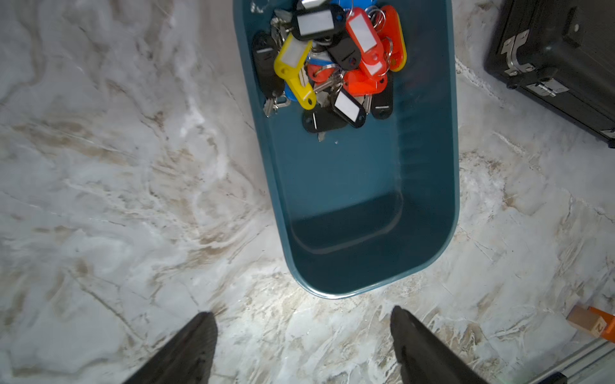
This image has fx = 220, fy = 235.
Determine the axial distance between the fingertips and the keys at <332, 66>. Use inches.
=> 6.5 inches.
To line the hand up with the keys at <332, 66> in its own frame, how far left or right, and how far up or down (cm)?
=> You'd move 2.6 centimeters right and 10.1 centimeters up.
